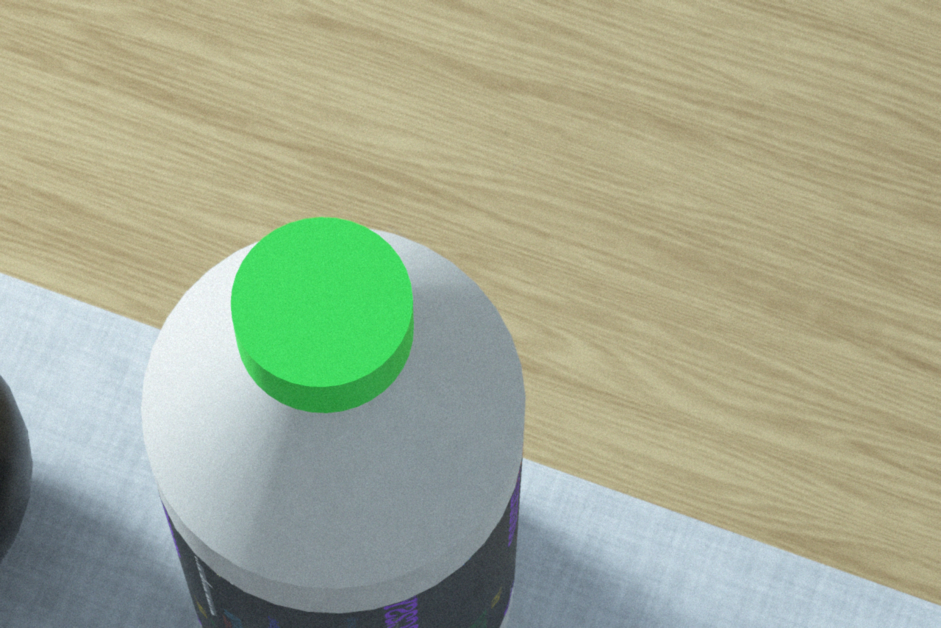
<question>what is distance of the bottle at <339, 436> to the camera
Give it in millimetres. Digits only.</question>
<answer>495</answer>
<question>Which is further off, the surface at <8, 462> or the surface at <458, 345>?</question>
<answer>surface at <8, 462></answer>
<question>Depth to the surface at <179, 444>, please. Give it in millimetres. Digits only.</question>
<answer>515</answer>
